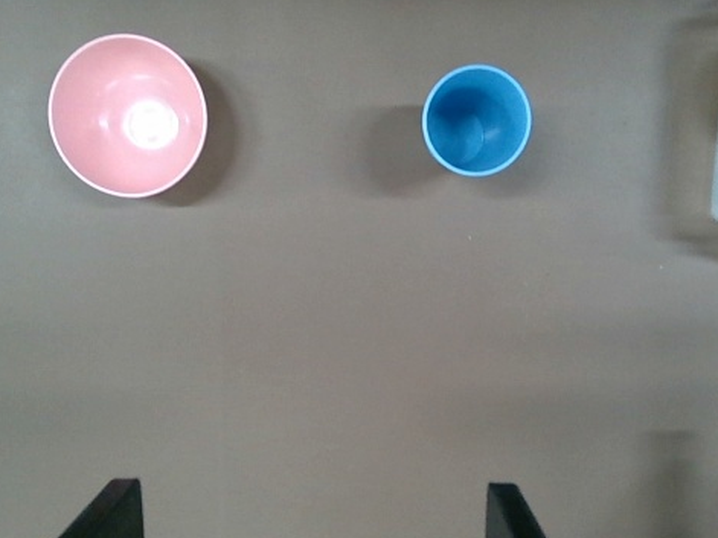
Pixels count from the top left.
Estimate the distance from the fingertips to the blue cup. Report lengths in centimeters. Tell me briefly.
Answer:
42.9 centimeters in a straight line.
